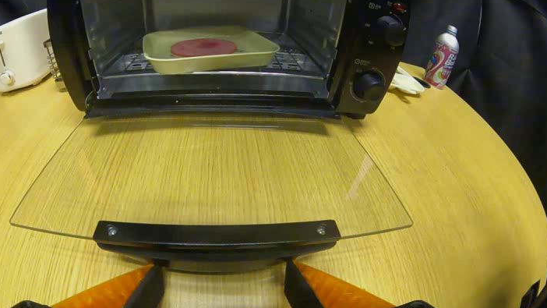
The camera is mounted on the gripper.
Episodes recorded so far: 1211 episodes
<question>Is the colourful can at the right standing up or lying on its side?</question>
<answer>Standing up</answer>
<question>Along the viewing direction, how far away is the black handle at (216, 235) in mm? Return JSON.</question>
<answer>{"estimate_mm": 123}</answer>
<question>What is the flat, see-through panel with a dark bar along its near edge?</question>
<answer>It is the glass door of a toaster oven.</answer>
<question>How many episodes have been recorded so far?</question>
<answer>So far, 1211 episodes have been recorded.</answer>
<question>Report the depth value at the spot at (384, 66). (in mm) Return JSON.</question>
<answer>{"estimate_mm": 228}</answer>
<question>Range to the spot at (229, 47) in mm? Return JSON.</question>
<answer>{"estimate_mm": 271}</answer>
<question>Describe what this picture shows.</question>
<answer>A black toaster oven sits on a light wooden table with a pale tray holding a round reddish item inside, while a gripper's orange and black fingers show at the bottom edge.</answer>
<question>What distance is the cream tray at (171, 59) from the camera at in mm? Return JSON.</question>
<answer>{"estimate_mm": 210}</answer>
